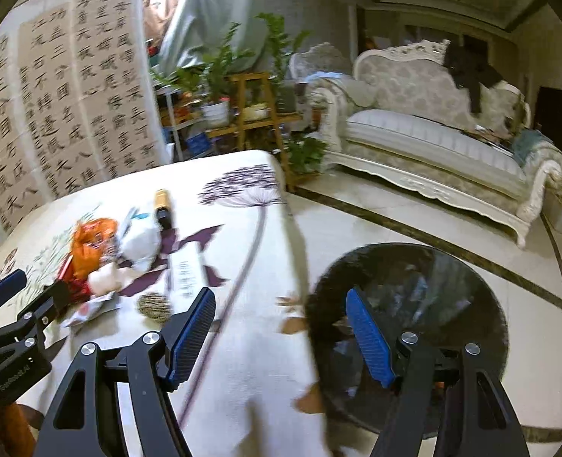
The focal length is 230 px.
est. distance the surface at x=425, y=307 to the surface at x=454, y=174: 48.4 in
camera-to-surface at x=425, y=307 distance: 10.8 in
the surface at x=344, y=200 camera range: 54.7 in
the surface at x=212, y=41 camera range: 42.4 in
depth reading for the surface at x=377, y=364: 2.7 in
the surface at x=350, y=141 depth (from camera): 56.4 in
